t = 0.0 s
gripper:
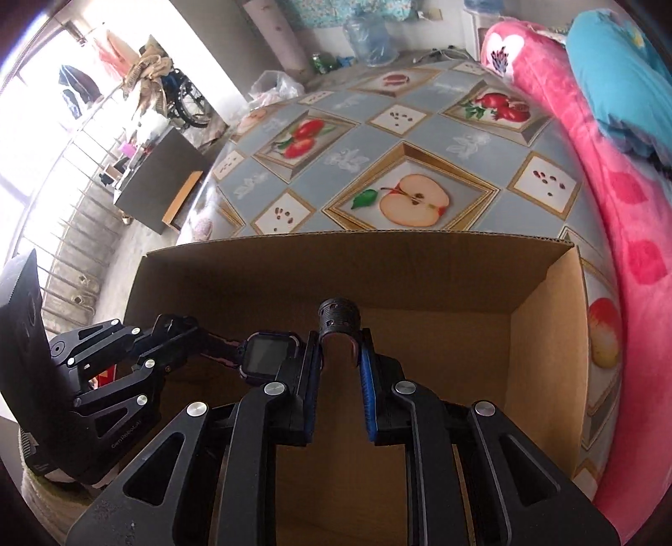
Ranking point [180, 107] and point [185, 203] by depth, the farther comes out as point [180, 107].
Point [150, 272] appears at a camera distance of seventeen centimetres.
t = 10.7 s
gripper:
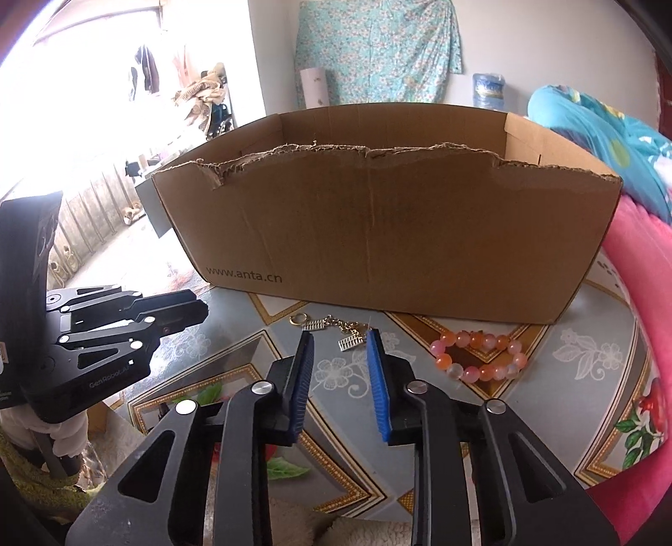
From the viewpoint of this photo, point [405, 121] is twenty-nine centimetres away.
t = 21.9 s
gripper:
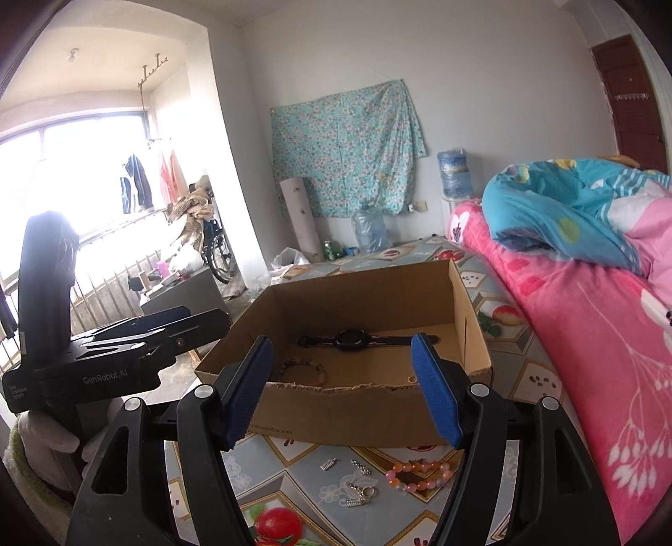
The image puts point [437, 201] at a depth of two hundred six centimetres.
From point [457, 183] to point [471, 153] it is thirty-eight centimetres.
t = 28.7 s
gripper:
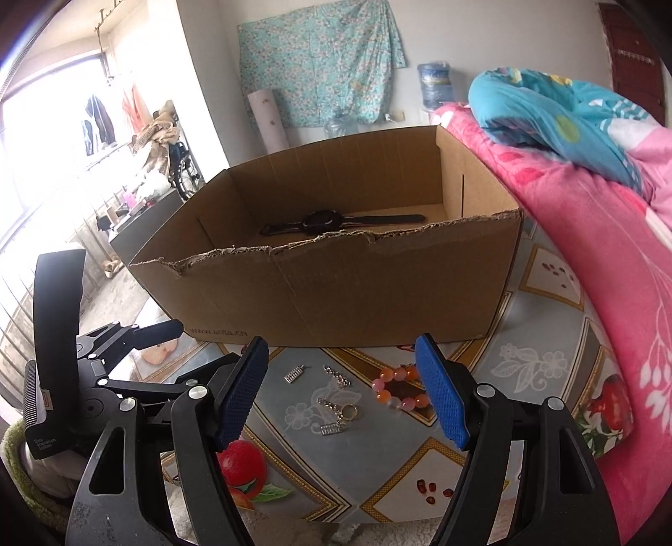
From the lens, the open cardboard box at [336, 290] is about fifteen centimetres away.
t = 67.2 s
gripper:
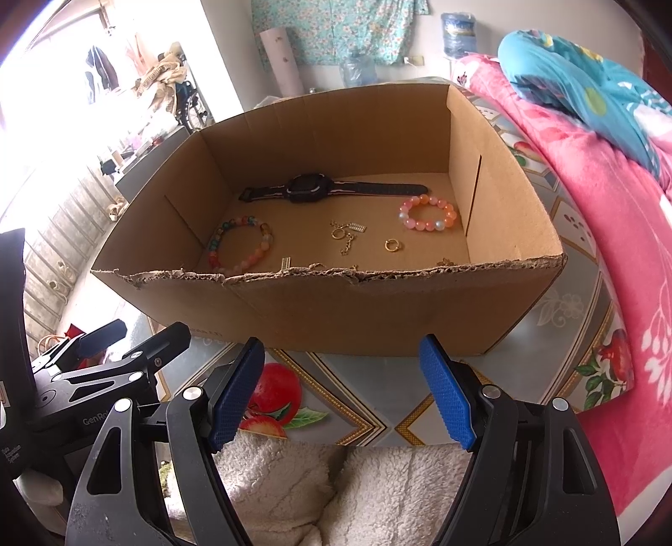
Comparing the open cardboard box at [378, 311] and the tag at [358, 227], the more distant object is the tag.
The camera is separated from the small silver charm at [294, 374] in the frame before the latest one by nineteen centimetres.
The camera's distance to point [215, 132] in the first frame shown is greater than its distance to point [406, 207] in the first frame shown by one hundred twenty-four centimetres.
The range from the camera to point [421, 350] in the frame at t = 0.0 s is eighteen centimetres.
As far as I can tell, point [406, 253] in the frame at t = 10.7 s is thirteen centimetres from the camera.
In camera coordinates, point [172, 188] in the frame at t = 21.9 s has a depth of two hundred centimetres.
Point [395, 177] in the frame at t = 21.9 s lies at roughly two hundred four centimetres from the camera.
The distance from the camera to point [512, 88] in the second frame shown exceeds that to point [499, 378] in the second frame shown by one hundred twenty centimetres.
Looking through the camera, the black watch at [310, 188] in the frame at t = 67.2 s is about twenty-seven centimetres away.
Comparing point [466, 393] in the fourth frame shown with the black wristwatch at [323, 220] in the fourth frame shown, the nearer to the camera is point [466, 393] in the fourth frame shown.
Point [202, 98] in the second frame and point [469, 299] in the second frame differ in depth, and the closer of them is point [469, 299] in the second frame.
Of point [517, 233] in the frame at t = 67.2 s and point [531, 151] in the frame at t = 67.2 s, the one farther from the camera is point [531, 151] in the frame at t = 67.2 s.
